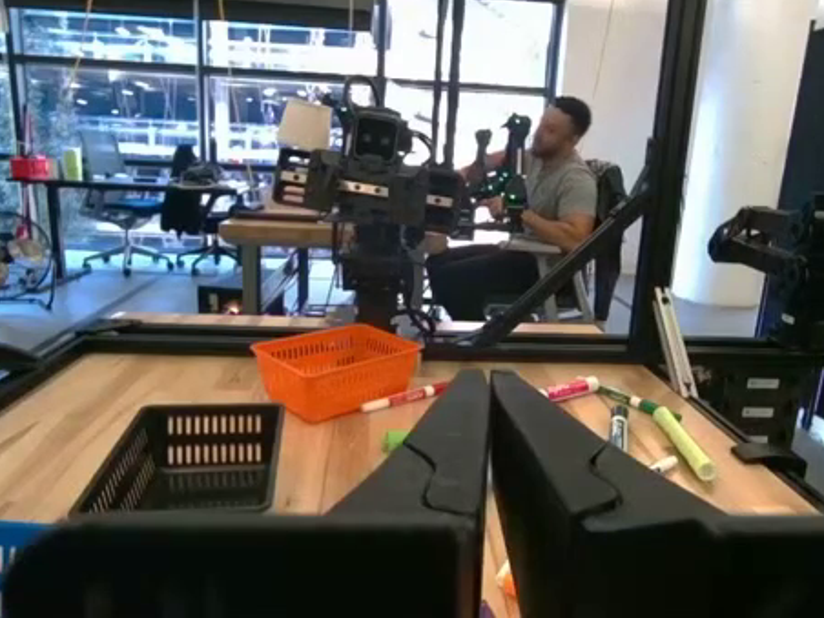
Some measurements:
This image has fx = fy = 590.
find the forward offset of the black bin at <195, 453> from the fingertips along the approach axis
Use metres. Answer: 0.310 metres
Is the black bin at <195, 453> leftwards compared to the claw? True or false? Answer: true
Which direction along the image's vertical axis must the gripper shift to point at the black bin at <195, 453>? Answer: down
